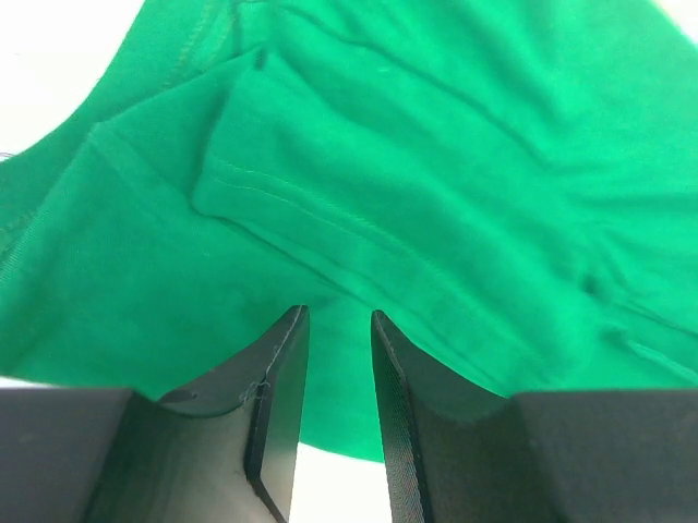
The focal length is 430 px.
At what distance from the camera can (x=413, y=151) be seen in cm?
16.5

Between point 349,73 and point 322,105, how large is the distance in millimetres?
15

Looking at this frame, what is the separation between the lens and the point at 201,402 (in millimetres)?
70

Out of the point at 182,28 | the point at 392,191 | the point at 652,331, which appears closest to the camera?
the point at 182,28

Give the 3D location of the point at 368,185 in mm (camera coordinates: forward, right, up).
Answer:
(157, 10, 29)

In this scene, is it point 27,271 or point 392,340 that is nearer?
point 392,340

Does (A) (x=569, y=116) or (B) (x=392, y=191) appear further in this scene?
(A) (x=569, y=116)

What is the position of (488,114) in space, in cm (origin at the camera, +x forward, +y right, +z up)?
(17.2, 6.0, 6.1)

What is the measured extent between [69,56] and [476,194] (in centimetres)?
15.2

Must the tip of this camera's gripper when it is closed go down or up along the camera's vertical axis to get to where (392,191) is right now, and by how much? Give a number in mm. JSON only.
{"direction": "up", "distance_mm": 46}

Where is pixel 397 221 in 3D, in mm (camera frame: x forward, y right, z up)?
(165, 22, 17)

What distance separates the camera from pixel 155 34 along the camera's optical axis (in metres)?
0.13

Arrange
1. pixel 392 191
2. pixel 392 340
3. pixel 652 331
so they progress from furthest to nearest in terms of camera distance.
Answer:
1. pixel 652 331
2. pixel 392 191
3. pixel 392 340

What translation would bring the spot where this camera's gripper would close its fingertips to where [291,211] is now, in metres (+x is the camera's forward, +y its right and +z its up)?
(0.003, -0.016, 0.037)

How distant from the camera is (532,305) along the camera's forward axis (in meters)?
0.18

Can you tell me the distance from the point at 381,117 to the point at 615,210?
0.13 m

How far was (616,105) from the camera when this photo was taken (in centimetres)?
18.5

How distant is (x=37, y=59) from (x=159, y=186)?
0.05 metres

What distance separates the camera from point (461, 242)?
6.77 inches

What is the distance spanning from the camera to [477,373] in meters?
0.19

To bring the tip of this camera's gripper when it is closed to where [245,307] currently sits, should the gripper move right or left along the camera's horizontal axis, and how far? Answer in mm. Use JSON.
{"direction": "left", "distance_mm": 34}

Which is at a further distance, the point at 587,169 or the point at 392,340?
the point at 587,169

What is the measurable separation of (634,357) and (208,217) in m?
0.22

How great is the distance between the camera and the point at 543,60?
0.17m

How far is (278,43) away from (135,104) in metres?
0.05

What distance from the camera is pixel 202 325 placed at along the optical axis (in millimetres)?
158

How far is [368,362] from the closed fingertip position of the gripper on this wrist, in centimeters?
4.1
